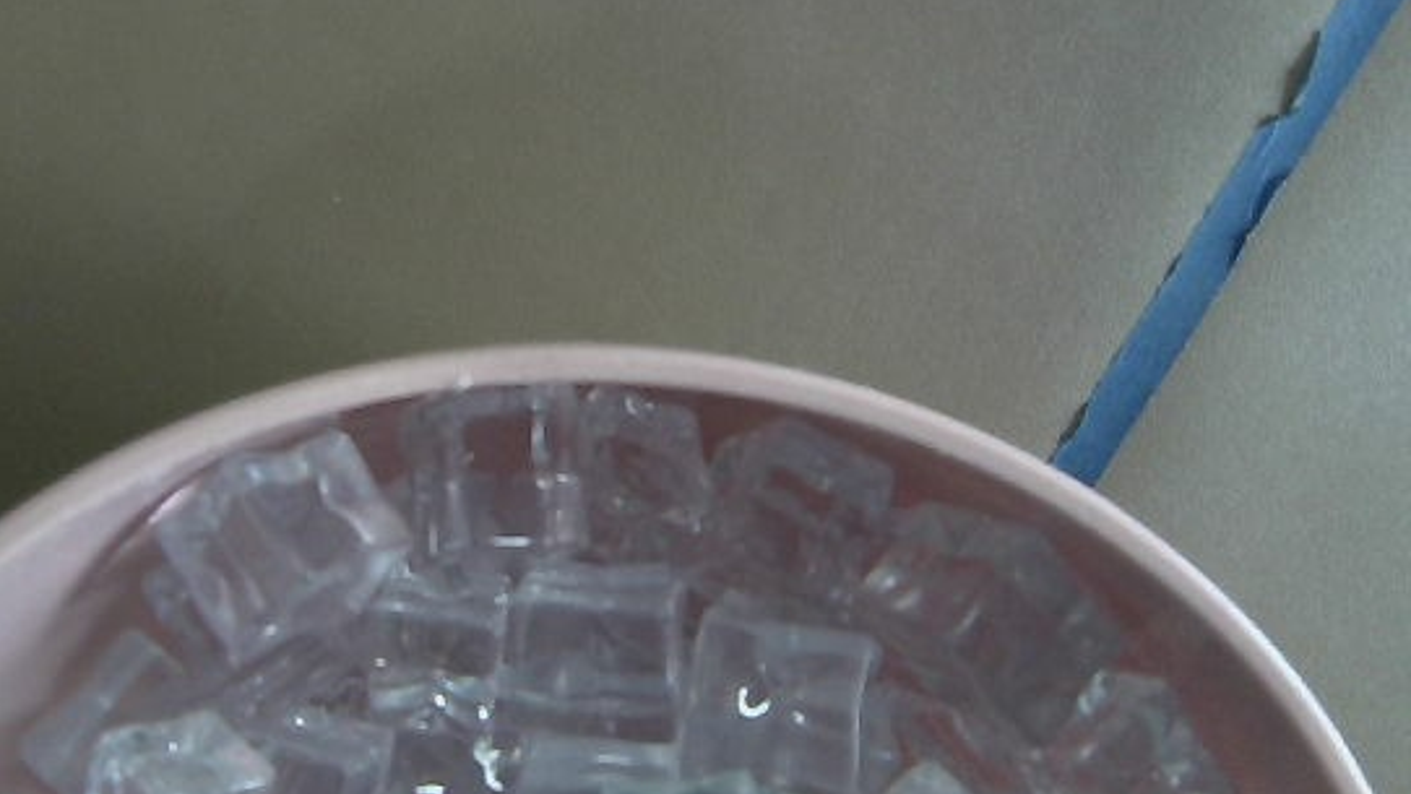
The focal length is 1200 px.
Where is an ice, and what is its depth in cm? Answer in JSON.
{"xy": [279, 542], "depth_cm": 16.5}
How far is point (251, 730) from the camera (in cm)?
17.3
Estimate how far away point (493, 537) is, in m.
0.169
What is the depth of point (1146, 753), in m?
0.159
